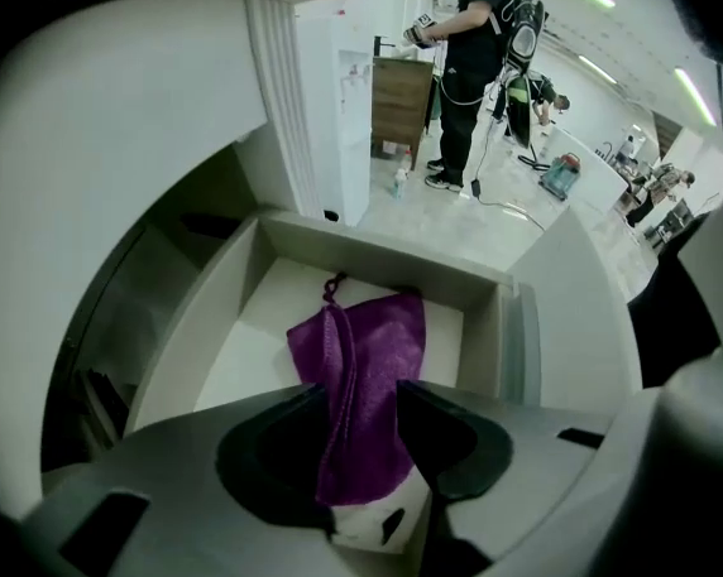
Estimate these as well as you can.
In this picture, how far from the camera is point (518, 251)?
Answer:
approx. 91.1 cm
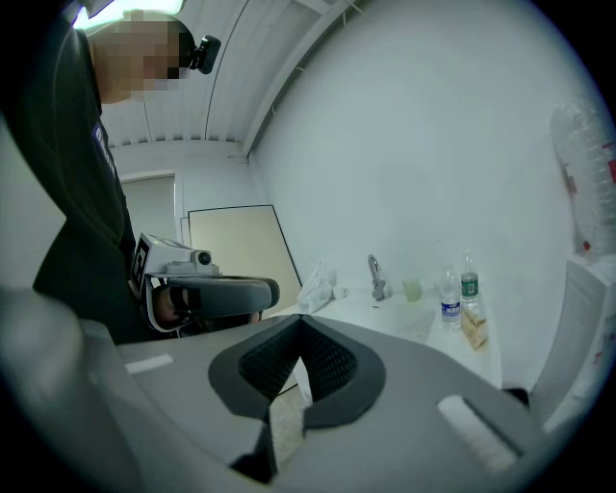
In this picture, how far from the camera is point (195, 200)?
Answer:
approx. 144.6 cm
